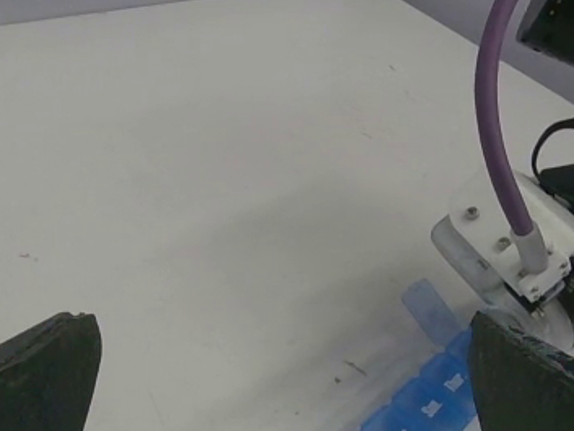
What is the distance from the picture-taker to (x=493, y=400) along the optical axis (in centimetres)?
12.9

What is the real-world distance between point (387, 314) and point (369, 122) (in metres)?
0.238

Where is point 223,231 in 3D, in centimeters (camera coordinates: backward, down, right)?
(-44.9, 1.2, -4.5)

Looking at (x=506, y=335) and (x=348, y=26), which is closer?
(x=506, y=335)

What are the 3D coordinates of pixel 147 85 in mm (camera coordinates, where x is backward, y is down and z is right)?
(-573, -115, -125)

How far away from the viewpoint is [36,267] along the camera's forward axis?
390 mm

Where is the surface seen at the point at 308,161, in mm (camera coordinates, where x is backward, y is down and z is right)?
(-535, -44, 17)

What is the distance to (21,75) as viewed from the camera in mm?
546

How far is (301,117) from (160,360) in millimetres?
298

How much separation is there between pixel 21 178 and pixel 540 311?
0.351 meters

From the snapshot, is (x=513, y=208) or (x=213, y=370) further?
(x=213, y=370)

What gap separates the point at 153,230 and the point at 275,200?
0.100m

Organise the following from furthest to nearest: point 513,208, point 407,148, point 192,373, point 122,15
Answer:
1. point 122,15
2. point 407,148
3. point 192,373
4. point 513,208

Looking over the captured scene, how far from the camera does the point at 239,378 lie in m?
0.359

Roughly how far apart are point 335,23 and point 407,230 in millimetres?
357

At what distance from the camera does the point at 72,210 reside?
0.434 m

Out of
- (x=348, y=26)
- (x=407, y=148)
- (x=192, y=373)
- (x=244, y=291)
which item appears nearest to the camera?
(x=192, y=373)

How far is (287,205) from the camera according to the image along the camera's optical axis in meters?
0.486

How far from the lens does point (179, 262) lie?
419 millimetres

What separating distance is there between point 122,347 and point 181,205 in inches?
5.20

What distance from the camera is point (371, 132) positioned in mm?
592

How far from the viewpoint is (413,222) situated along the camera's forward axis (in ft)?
1.647

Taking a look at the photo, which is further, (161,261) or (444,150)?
(444,150)
